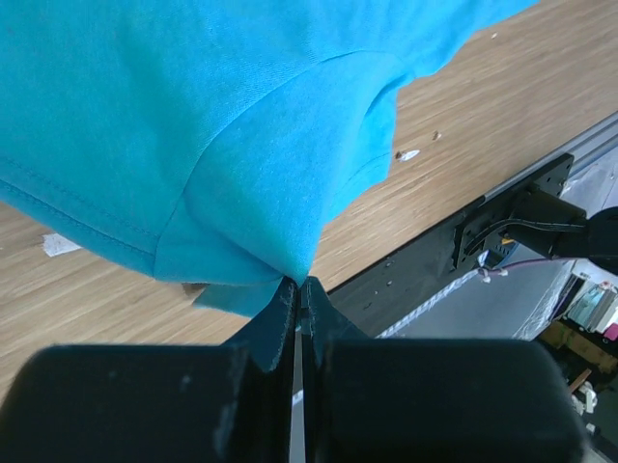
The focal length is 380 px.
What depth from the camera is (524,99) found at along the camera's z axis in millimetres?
348

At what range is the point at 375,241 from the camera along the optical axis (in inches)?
12.91

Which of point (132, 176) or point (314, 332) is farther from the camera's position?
point (132, 176)

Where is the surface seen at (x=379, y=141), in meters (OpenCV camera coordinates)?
(0.045, -0.060, 0.246)

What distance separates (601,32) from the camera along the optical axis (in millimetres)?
363

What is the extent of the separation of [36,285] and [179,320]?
0.086m

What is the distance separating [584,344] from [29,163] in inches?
207.06

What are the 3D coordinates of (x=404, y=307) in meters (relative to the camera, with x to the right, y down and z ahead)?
(0.103, 0.080, 0.414)

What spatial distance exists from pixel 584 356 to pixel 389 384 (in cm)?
518.9

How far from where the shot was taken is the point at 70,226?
0.511 feet

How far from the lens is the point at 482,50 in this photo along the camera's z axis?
279 millimetres

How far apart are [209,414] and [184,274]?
0.141 m

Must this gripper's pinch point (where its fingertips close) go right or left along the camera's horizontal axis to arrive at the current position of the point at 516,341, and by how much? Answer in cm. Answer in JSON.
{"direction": "right", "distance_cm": 2.3}

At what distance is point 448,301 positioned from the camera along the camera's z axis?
0.477m

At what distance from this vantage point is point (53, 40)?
0.436 ft

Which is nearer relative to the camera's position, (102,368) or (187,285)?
(102,368)

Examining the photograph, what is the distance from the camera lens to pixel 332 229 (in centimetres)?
28.7

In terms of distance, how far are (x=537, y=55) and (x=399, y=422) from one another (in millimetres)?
387

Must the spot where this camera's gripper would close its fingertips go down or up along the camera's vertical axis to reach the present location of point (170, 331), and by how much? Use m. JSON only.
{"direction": "down", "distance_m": 0.046}

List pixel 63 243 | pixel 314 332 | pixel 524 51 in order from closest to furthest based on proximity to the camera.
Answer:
pixel 314 332 < pixel 63 243 < pixel 524 51

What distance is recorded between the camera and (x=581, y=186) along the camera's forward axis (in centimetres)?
53.7

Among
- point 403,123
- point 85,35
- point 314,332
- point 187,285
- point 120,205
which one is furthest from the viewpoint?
point 403,123

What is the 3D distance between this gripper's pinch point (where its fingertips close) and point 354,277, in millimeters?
194

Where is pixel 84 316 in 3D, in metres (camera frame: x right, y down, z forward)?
(-0.124, 0.046, 0.206)

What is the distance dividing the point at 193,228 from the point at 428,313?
14.48 inches

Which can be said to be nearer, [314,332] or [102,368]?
[102,368]

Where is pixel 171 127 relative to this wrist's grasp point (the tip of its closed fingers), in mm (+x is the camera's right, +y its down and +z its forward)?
(-53, -61, 3)
